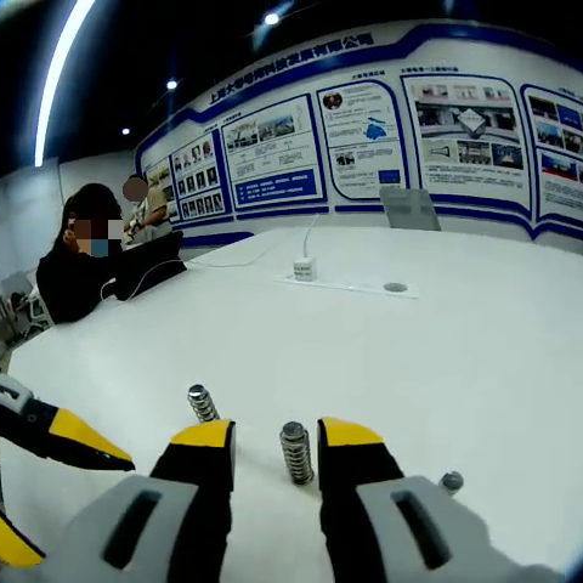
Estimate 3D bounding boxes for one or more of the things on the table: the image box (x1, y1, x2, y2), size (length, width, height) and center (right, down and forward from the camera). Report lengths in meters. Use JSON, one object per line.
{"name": "metal spring bolt", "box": [279, 421, 313, 485], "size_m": [0.013, 0.011, 0.058], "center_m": [0.005, 0.098, 0.126]}

